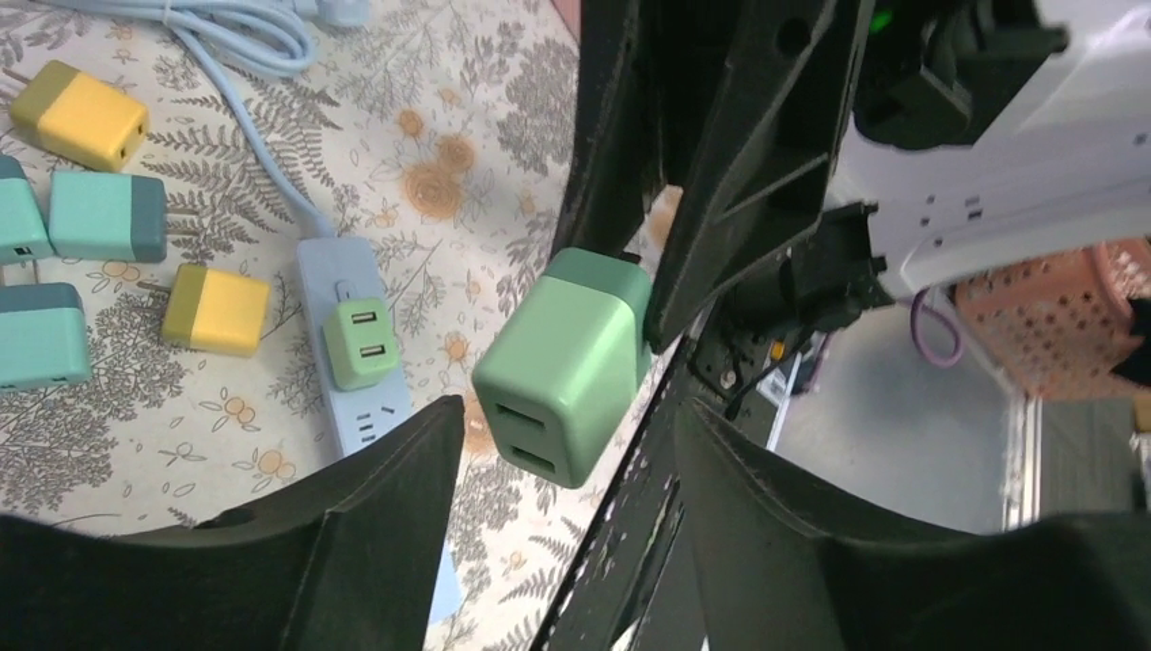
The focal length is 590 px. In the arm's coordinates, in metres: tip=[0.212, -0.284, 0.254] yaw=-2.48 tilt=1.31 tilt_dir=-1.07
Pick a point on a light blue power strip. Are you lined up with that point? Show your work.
Light blue power strip: pixel (369, 410)
Spot straight below the gripper: (569, 405)
Offset right in the image ≈ -0.006 m
Offset up in the image ≈ 0.046 m
Image right, in the arm's axes = (cos(yaw), sin(yaw)) = (cos(-2.48), sin(-2.48)) = (-0.789, -0.614)
Image up, in the arm's axes = (-sin(yaw), cos(yaw)) = (0.614, -0.789)
Move = offset right × image right + offset up × image up = -0.006 × (-0.789, -0.614) + 0.046 × (0.614, -0.789) = (0.033, -0.033) m
Target = tip + move = (0.212, -0.284) + (0.033, -0.033) = (0.245, -0.317) m
Distance to move = √(0.033² + (-0.033)²) = 0.047 m
Lined up (within 0.02 m)? 0.047 ≥ 0.02, so no
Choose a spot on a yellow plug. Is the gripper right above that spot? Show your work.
Yellow plug: pixel (78, 118)
Spot straight below the gripper: (569, 405)
Offset right in the image ≈ -0.173 m
Offset up in the image ≈ 0.174 m
Image right, in the arm's axes = (cos(yaw), sin(yaw)) = (cos(-2.48), sin(-2.48)) = (-0.789, -0.614)
Image up, in the arm's axes = (-sin(yaw), cos(yaw)) = (0.614, -0.789)
Move = offset right × image right + offset up × image up = -0.173 × (-0.789, -0.614) + 0.174 × (0.614, -0.789) = (0.243, -0.031) m
Target = tip + move = (0.212, -0.284) + (0.243, -0.031) = (0.455, -0.315) m
Distance to move = √(0.243² + (-0.031)²) = 0.245 m
Lined up (within 0.02 m)? 0.245 ≥ 0.02, so no
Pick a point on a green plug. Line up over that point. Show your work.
Green plug: pixel (357, 326)
Spot straight below the gripper: (569, 405)
Offset right in the image ≈ -0.027 m
Offset up in the image ≈ 0.076 m
Image right, in the arm's axes = (cos(yaw), sin(yaw)) = (cos(-2.48), sin(-2.48)) = (-0.789, -0.614)
Image up, in the arm's axes = (-sin(yaw), cos(yaw)) = (0.614, -0.789)
Move = offset right × image right + offset up × image up = -0.027 × (-0.789, -0.614) + 0.076 × (0.614, -0.789) = (0.068, -0.043) m
Target = tip + move = (0.212, -0.284) + (0.068, -0.043) = (0.280, -0.327) m
Distance to move = √(0.068² + (-0.043)²) = 0.080 m
Lined up before moving (within 0.02 m)? 0.080 ≥ 0.02, so no
